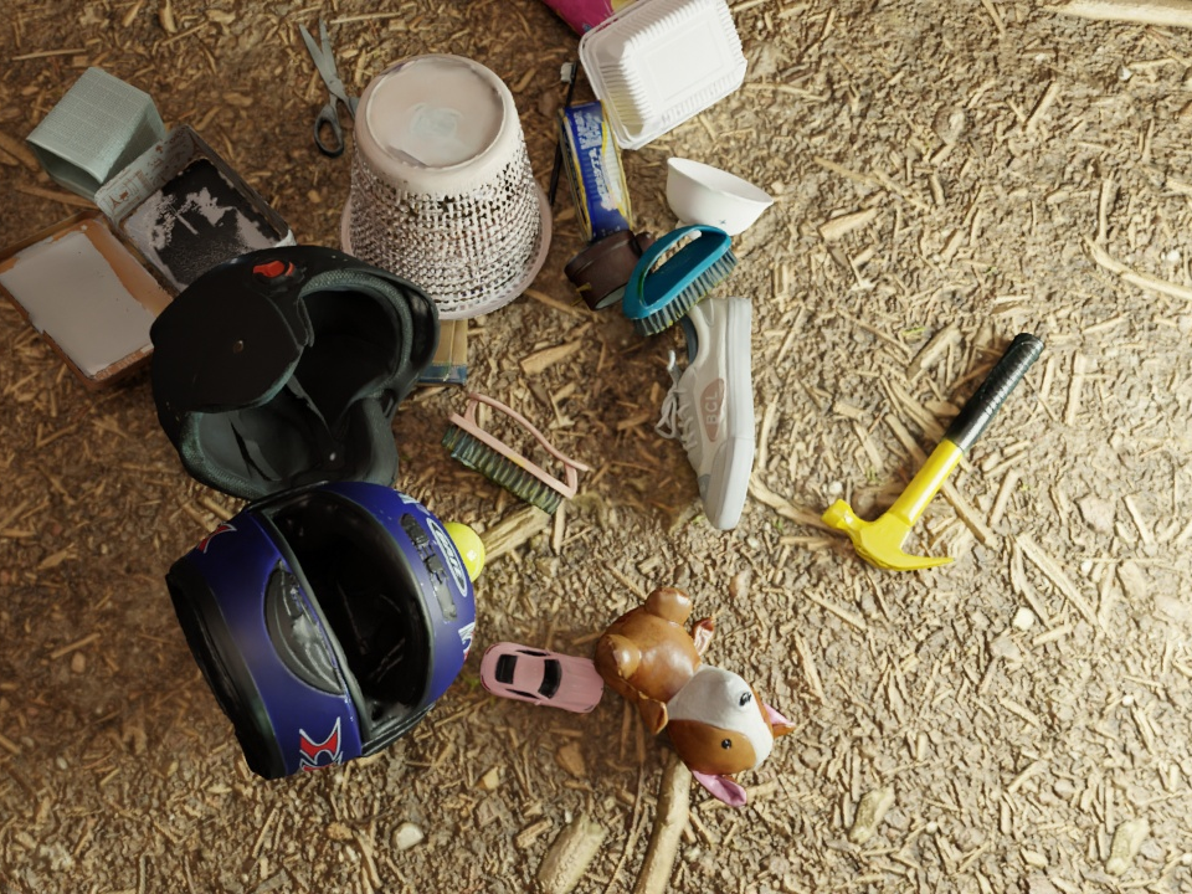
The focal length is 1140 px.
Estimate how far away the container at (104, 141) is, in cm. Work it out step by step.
Edge pixels: (140, 89), (57, 183)
Physical size across the line of sight ≈ 13.2 cm
Size in the image = sqrt((140 - 57)^2 + (183 - 89)^2) = 125 px
Distance = focal length * physical size / size in the image = 1140 * 13.2 / 125 = 120.4 cm
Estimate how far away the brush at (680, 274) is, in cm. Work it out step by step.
Edge pixels: (627, 318), (723, 230)
Physical size across the line of sight ≈ 13.0 cm
Size in the image = sqrt((723 - 627)^2 + (318 - 230)^2) = 130 px
Distance = focal length * physical size / size in the image = 1140 * 13.0 / 130 = 114.0 cm
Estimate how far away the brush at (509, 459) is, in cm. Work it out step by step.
Edge pixels: (450, 416), (577, 490)
Physical size across the line of sight ≈ 14.8 cm
Size in the image = sqrt((577 - 450)^2 + (490 - 416)^2) = 147 px
Distance = focal length * physical size / size in the image = 1140 * 14.8 / 147 = 114.8 cm
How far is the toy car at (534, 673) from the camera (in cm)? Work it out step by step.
Edge pixels: (480, 665), (603, 691)
Physical size across the line of sight ≈ 12.2 cm
Size in the image = sqrt((603 - 480)^2 + (691 - 665)^2) = 126 px
Distance = focal length * physical size / size in the image = 1140 * 12.2 / 126 = 110.4 cm
